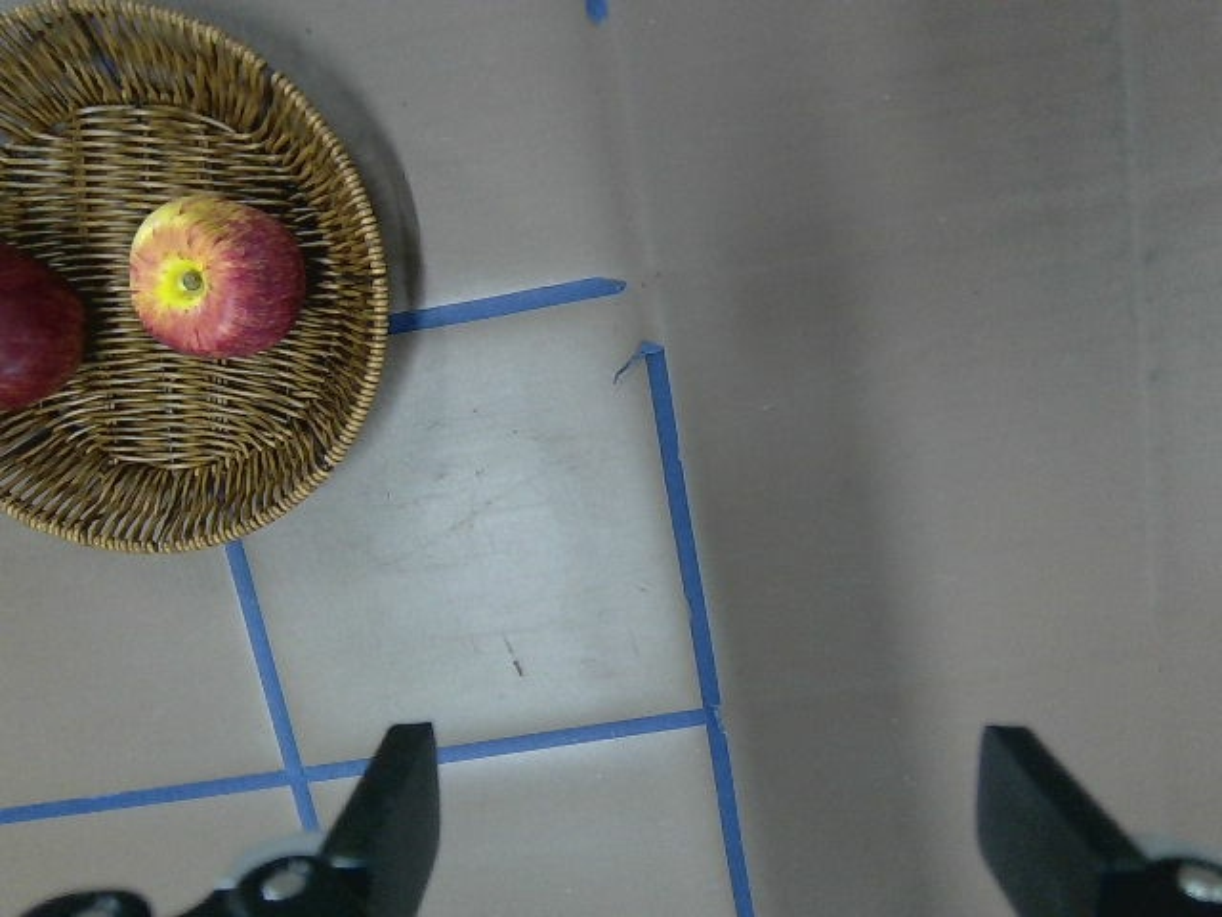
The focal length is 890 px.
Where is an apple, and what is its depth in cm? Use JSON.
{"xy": [218, 266], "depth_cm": 37.4}
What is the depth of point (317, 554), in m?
0.473
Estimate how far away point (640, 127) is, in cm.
42.0
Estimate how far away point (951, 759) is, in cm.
49.4
